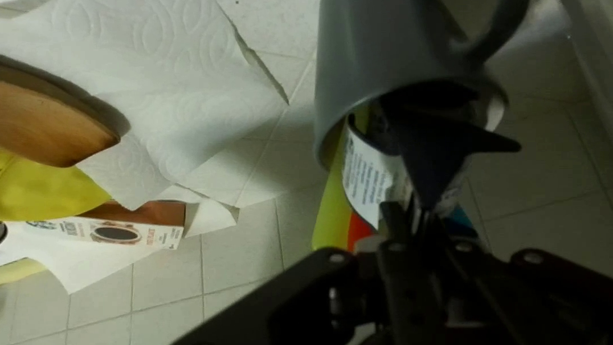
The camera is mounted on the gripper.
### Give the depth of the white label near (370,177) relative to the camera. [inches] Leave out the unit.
6.9

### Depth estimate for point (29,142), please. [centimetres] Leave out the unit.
30.8

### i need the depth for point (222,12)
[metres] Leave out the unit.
0.244

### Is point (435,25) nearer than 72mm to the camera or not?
nope

